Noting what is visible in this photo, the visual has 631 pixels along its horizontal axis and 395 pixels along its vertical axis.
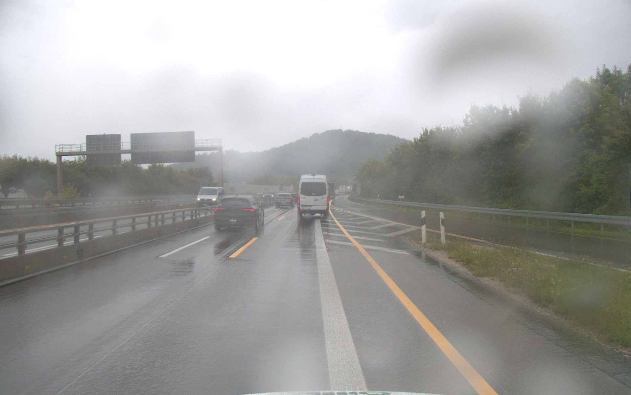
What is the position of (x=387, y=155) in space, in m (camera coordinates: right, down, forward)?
(8.52, -4.66, 67.31)

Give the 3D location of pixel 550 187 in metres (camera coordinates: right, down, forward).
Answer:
(13.93, -0.42, 32.19)

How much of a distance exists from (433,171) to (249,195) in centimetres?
3694

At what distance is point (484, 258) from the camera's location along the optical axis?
36.3 feet

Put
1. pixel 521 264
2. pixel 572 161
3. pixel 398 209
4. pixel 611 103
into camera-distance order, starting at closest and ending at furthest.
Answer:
1. pixel 521 264
2. pixel 572 161
3. pixel 611 103
4. pixel 398 209

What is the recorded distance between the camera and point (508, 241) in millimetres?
13882

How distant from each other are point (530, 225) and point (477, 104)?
23.0 meters

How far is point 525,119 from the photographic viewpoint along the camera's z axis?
3449 cm

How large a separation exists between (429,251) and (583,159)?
20.5 metres

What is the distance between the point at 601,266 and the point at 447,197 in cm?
3780

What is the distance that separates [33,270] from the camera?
940 cm

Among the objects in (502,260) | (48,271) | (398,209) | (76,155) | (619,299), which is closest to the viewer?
(619,299)

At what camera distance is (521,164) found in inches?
1394

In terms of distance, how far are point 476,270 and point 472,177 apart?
3466 centimetres

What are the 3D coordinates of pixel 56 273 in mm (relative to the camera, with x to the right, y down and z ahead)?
(-5067, 1439, 10168)

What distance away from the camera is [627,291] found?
8.35 meters

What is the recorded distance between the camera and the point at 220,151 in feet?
248

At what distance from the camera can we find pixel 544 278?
8.58 meters

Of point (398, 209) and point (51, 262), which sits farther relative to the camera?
point (398, 209)

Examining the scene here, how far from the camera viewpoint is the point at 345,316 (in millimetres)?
6815

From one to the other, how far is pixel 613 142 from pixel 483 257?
17869 millimetres

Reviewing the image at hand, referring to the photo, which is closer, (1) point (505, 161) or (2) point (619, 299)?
(2) point (619, 299)

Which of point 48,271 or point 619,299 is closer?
point 619,299
